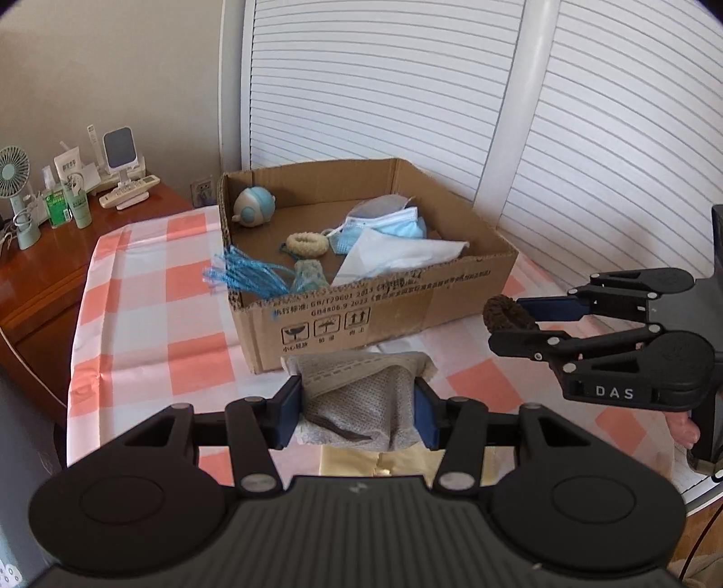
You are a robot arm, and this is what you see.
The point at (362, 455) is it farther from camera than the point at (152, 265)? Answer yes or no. No
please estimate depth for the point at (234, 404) 9.7 cm
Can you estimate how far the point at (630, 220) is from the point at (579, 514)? 49.8 cm
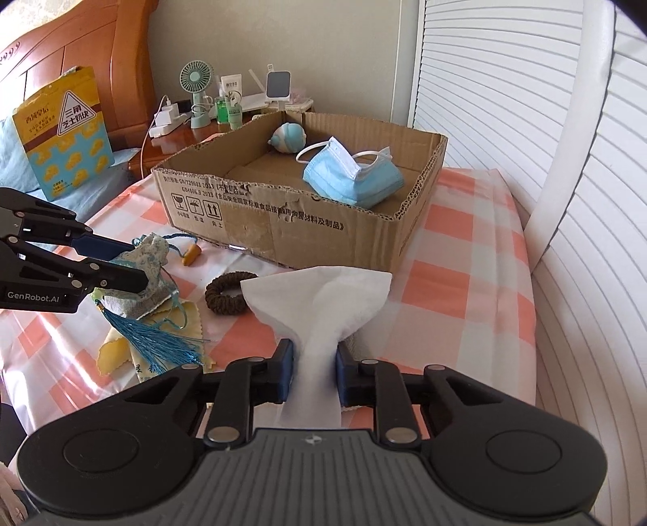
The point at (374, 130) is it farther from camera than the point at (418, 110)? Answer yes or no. No
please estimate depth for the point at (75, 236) 17.6 cm
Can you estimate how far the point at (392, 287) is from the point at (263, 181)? 20.4 cm
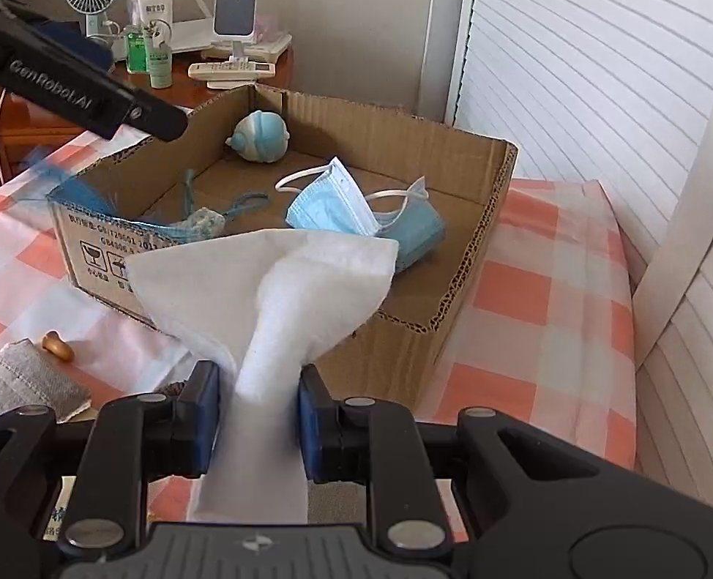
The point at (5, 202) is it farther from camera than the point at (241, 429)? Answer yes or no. Yes
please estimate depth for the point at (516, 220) 46.5 cm
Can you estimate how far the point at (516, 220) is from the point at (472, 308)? 12.7 cm
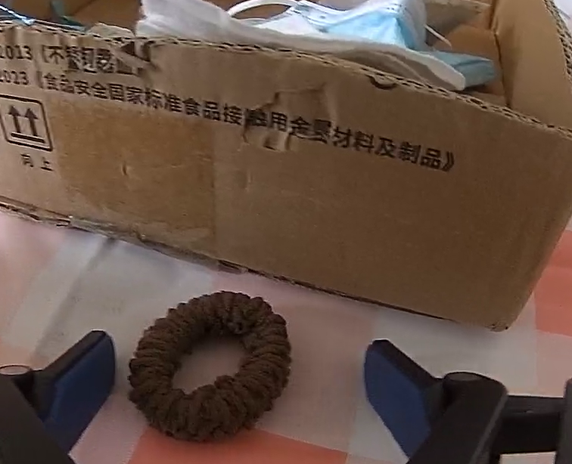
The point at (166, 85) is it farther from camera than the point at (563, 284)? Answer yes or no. No
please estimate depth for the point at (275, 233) 16.6 cm
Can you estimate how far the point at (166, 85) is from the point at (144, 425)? 9.2 cm
